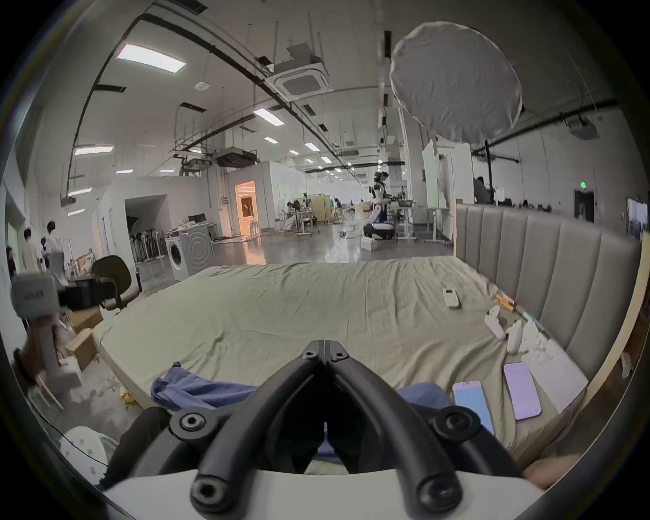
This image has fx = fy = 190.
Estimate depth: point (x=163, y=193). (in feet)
16.8 ft
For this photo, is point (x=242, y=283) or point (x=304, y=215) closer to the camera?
Point (x=242, y=283)
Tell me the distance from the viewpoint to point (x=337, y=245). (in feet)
13.6 ft
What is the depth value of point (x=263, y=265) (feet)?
4.4 ft
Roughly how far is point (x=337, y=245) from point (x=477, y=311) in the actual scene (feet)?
12.1 ft
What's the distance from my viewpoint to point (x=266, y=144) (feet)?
22.7 ft
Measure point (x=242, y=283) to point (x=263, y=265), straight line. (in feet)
1.1 ft
